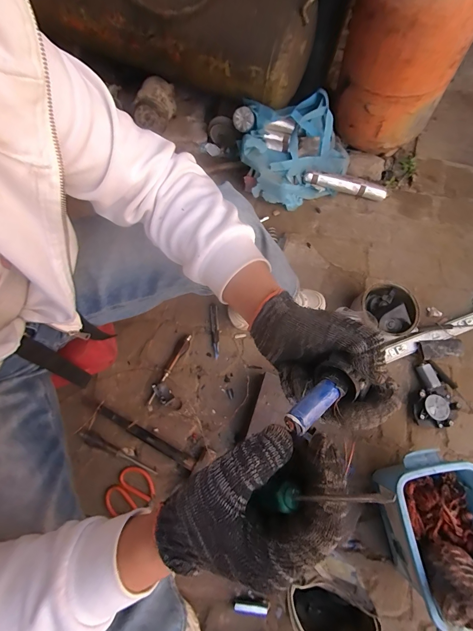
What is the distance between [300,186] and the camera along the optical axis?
3.065ft

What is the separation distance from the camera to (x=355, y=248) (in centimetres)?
92.5

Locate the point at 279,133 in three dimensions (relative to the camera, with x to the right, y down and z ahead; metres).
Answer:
(0.138, -0.589, 0.957)

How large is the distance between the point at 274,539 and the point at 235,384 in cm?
62.6

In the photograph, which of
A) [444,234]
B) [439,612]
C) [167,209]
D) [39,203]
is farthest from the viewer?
[444,234]

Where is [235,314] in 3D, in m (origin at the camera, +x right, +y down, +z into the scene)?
(-0.003, -0.002, 0.813)

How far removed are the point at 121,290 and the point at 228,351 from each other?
0.410 meters

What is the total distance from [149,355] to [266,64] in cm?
83.0

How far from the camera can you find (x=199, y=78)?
886mm

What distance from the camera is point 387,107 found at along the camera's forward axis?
831 millimetres

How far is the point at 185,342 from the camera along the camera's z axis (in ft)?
2.722

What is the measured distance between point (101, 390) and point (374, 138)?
1.099 meters

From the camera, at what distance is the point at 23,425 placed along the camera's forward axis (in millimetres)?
417

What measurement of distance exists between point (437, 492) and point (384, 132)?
0.968m

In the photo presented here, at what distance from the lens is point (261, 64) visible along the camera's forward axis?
774mm

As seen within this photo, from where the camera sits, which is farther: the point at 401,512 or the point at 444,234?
the point at 444,234

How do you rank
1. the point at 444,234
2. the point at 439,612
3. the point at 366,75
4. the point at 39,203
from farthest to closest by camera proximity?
the point at 444,234
the point at 366,75
the point at 439,612
the point at 39,203

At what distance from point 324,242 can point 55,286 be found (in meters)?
0.792

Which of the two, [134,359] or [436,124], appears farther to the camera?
[436,124]

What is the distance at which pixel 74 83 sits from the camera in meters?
0.234

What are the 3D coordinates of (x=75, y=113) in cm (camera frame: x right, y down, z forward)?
(-13.0, -16.3, 23.9)

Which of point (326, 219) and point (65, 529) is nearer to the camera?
point (65, 529)

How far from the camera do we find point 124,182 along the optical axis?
0.932 ft
